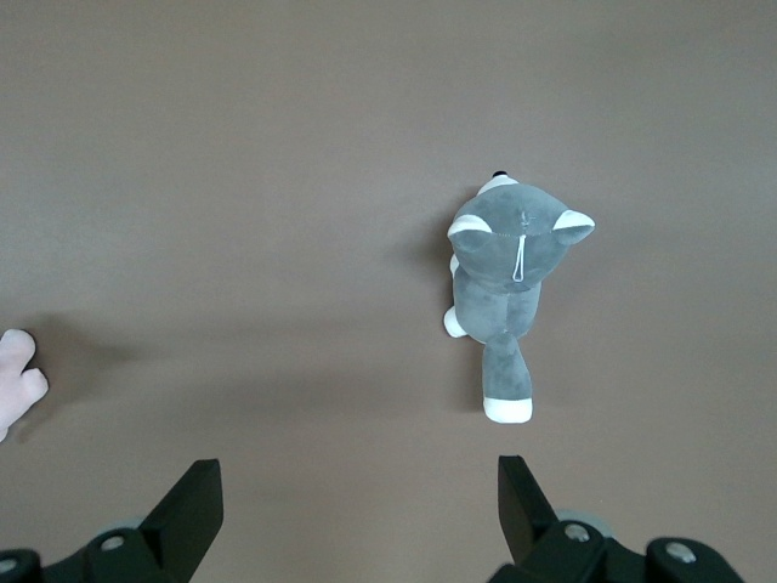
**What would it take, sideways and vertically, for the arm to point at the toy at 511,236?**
5.0in right and 3.2in up to line up with the toy at 511,236.

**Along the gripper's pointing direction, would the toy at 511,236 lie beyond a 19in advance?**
nope

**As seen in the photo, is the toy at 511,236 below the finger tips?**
Nope.

